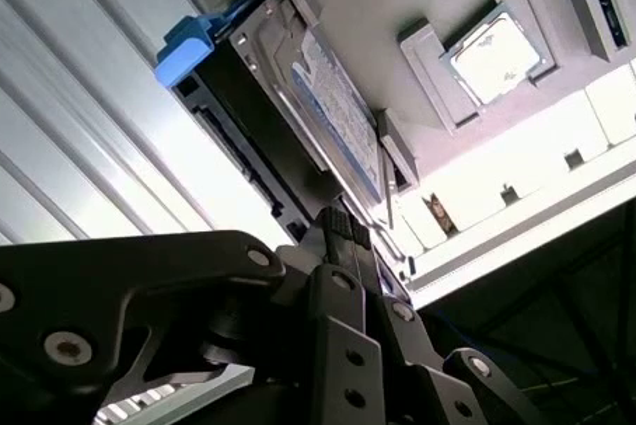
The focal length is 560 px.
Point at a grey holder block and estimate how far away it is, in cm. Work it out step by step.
Location: (420, 45)
Endpoints: (412, 28), (463, 124)
Apparent span = sqrt((463 - 412)^2 + (124 - 28)^2) = 109 px
Actual span ≈ 5.5 cm
Distance from the camera = focal length * actual span / apparent span = 560 * 5.5 / 109 = 28.3 cm
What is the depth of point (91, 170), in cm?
33.9
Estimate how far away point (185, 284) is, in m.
0.097
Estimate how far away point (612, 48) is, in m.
0.255
